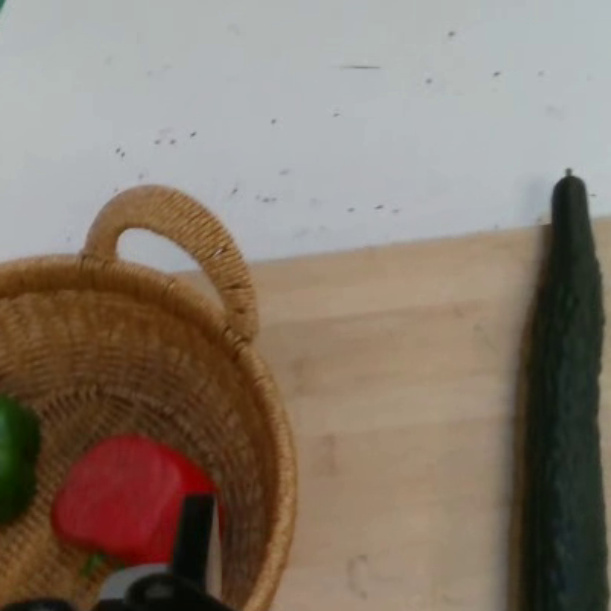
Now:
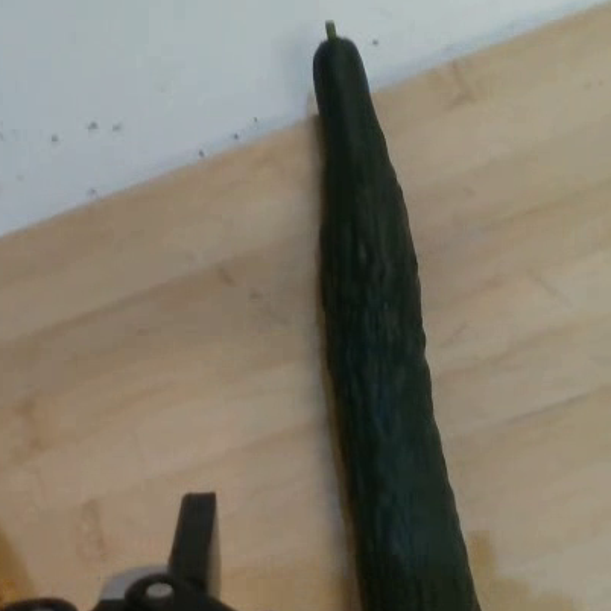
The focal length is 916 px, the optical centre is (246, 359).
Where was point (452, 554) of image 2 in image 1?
[598, 504]
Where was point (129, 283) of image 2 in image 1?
[388, 302]
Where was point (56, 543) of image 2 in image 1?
[301, 455]
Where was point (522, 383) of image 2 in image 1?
out of view
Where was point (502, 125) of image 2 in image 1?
out of view
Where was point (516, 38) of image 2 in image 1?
out of view
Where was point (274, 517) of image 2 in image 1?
[463, 472]
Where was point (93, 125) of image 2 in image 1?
[380, 206]
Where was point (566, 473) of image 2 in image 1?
out of view
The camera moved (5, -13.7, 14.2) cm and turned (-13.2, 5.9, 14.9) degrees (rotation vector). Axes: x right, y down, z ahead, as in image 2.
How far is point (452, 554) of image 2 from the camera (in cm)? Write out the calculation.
Same point in image 1: (598, 504)
Lens distortion: small
With the camera's turn undone = (598, 504) rotated by (13.2, -5.9, -14.9) degrees = (492, 212)
Disparity in y = 212 − 554 = -342 px
Pixels from centre = 212 − 359 = -147 px
Depth = (focal length × move down − pixels from centre × move ahead) ÷ disparity = (916 × (-13.7) − (-147) × 14.2) ÷ (-342) = (-12549.2 − (-2087.4)) ÷ (-342) = -10461.8 ÷ (-342) = 30.6 cm
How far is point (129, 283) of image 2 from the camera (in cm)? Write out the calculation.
Same point in image 1: (388, 302)
Lens distortion: small
With the camera's turn undone = (388, 302) rotated by (13.2, -5.9, -14.9) degrees = (249, 63)
Disparity in y = 63 − 283 = -220 px
Pixels from centre = 63 − 359 = -296 px
Depth = (focal length × move down − pixels from centre × move ahead) ÷ disparity = (916 × (-13.7) − (-296) × 14.2) ÷ (-220) = (-12549.2 − (-4203.2)) ÷ (-220) = -8346 ÷ (-220) = 37.9 cm
